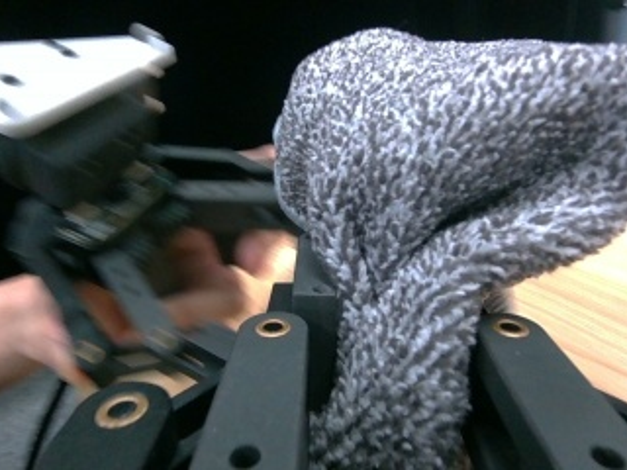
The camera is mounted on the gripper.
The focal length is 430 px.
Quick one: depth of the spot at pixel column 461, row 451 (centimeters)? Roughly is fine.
7 centimeters
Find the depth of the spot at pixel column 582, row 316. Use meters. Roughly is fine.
0.23 meters
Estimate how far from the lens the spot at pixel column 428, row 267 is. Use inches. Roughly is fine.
3 inches
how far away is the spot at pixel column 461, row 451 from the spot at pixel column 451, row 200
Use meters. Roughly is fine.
0.04 meters
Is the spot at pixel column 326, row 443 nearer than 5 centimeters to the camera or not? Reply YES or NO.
NO
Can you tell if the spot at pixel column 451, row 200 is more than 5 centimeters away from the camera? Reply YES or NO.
YES
